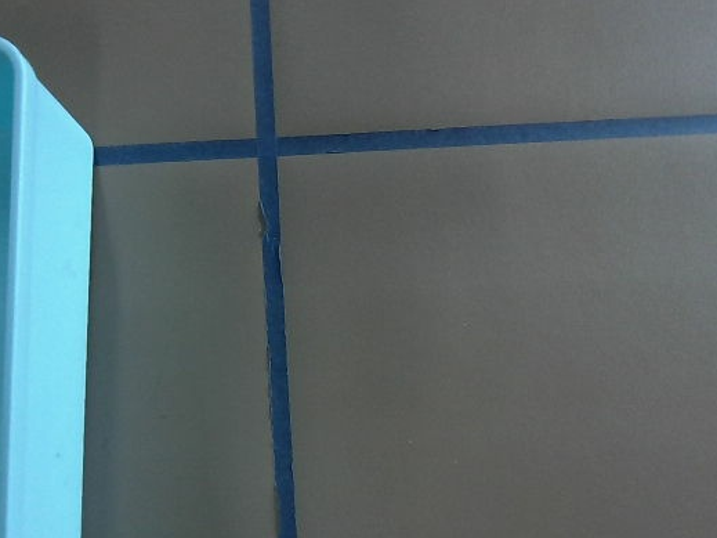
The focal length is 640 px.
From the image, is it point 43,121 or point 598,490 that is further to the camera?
point 598,490

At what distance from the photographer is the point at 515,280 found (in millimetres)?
355

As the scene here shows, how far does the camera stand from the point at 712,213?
0.365 m

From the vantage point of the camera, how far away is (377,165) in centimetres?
35.1

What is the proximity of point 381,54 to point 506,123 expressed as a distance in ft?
0.257

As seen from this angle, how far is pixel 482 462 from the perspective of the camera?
1.152 feet

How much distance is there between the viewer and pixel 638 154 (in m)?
0.363

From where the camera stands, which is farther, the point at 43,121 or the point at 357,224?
the point at 357,224

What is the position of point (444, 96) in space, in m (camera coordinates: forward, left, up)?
(0.355, -0.047, 0.095)

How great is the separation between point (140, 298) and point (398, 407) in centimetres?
15.2

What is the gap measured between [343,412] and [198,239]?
0.123 meters

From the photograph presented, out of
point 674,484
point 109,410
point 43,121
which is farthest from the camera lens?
point 674,484

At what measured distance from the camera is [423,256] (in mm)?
352

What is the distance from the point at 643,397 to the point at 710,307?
0.063 m

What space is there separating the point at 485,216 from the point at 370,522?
179mm

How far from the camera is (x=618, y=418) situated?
35.7 centimetres

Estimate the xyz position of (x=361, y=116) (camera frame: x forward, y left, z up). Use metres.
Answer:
(0.351, -0.001, 0.083)

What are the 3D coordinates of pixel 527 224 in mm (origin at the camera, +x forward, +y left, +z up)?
(357, -93, 24)

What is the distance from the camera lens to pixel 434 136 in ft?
1.162

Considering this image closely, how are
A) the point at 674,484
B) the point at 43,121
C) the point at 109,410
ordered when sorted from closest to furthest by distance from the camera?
the point at 43,121 → the point at 109,410 → the point at 674,484

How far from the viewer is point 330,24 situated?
1.153ft

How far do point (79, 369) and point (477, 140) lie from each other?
0.802 ft

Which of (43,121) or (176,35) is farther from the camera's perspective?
(176,35)
